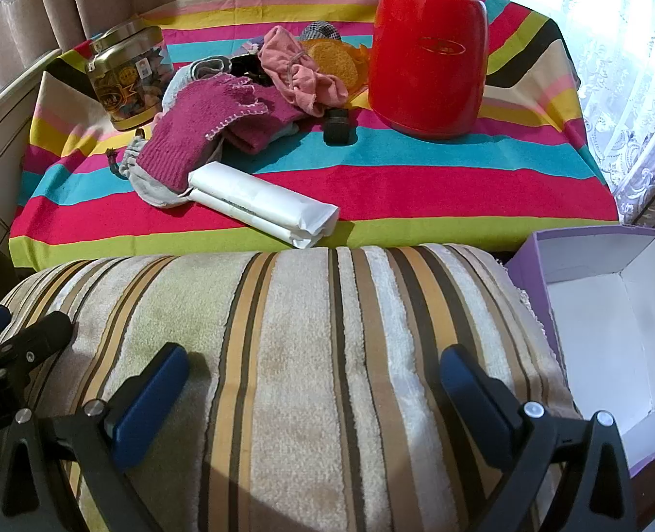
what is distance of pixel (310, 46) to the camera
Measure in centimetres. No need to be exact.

32cm

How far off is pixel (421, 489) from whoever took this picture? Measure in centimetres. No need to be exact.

7cm

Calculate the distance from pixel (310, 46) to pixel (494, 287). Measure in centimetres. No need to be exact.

36cm

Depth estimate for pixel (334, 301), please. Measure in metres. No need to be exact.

0.13m

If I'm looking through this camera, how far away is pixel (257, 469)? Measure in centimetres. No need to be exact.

8cm

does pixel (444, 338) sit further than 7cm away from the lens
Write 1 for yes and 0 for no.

1

